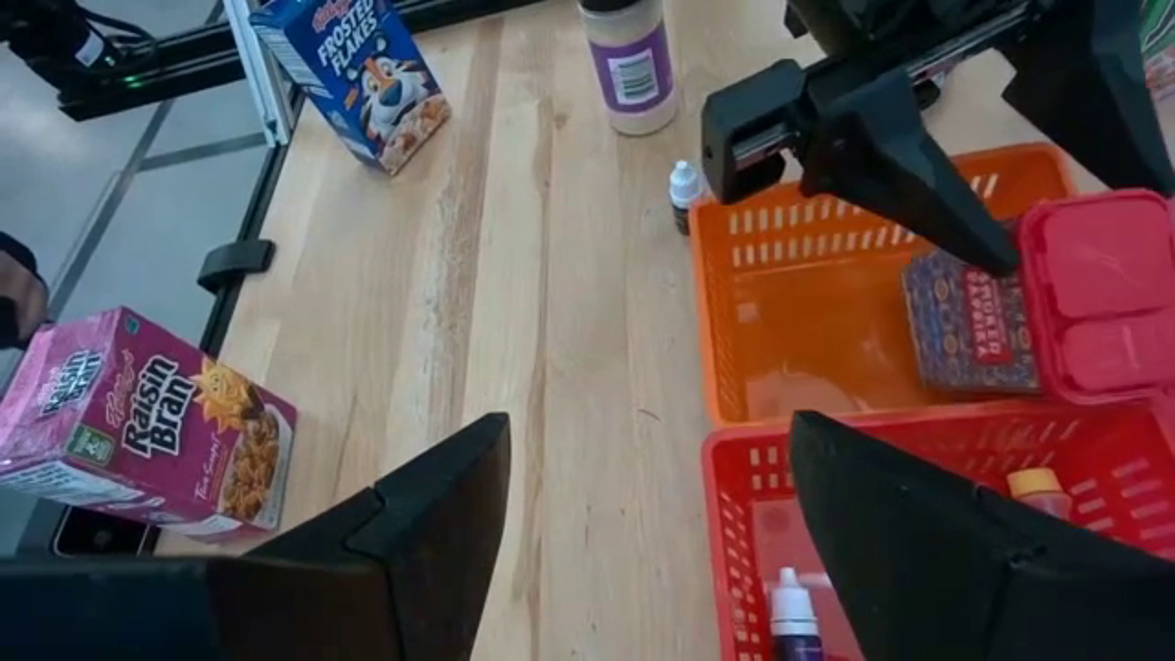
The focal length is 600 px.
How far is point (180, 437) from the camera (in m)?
0.27
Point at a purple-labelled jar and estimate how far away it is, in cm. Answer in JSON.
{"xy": [628, 65], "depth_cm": 34.9}
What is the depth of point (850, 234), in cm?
29.9
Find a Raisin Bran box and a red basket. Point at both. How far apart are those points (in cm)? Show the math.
Raisin Bran box: pixel (138, 432), depth ≈ 25.1 cm
Red basket: pixel (781, 533), depth ≈ 25.6 cm
Difference across the image ≈ 27.8 cm
Depth difference = 25.6 − 25.1 = 0.5 cm
Distance = √(difference across the image² + depth difference²) = √(27.8² + 0.5²) = 27.8 cm
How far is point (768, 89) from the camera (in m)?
0.20
